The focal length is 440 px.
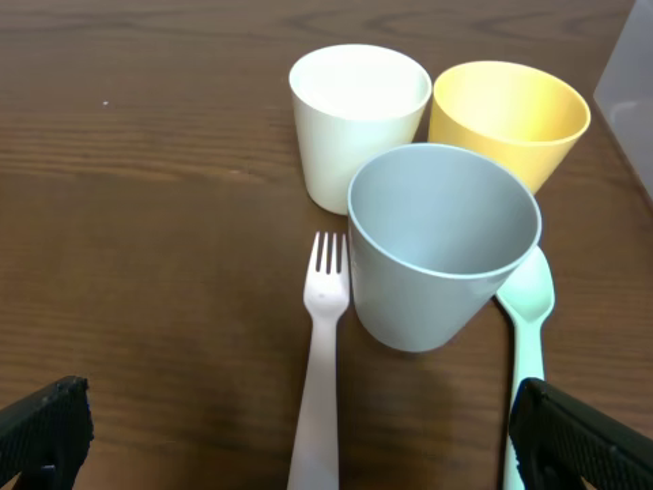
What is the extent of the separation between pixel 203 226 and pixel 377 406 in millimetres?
152

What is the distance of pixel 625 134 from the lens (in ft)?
1.107

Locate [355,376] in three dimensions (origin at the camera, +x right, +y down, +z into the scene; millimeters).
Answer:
(14, 66, 222)

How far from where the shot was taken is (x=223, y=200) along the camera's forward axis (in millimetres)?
296

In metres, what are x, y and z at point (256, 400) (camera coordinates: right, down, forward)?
(-0.034, 0.075, 0.212)

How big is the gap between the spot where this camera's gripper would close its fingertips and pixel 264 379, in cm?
13.0

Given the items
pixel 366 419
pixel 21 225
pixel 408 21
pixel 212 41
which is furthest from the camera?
pixel 408 21

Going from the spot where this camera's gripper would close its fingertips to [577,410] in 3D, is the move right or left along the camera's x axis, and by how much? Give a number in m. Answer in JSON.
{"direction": "right", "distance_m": 0.051}

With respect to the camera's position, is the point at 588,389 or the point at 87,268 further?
the point at 87,268

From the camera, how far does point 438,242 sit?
239 mm

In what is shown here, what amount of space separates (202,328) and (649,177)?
0.306 metres

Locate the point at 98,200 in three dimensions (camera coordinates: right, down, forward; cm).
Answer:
(-15.6, -3.0, 29.1)

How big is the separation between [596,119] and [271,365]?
331 mm

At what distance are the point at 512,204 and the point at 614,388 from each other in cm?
11.3

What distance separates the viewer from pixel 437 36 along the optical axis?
45.5 centimetres

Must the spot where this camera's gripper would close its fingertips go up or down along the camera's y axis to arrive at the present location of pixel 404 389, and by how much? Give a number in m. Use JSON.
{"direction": "down", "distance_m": 0.037}

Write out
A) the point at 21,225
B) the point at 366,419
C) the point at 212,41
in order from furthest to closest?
the point at 212,41 → the point at 21,225 → the point at 366,419

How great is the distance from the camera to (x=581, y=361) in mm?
235

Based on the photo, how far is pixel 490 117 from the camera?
27.1cm

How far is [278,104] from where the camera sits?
370 mm

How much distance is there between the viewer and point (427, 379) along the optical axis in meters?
0.224

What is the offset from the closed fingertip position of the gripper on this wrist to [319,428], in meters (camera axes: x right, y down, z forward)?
(0.004, 0.050, 0.109)

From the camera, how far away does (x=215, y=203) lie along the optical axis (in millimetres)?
294

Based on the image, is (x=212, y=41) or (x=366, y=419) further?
(x=212, y=41)

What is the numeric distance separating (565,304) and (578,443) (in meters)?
0.206

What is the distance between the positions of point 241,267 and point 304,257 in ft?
0.125

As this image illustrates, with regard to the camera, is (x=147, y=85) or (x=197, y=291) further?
(x=147, y=85)
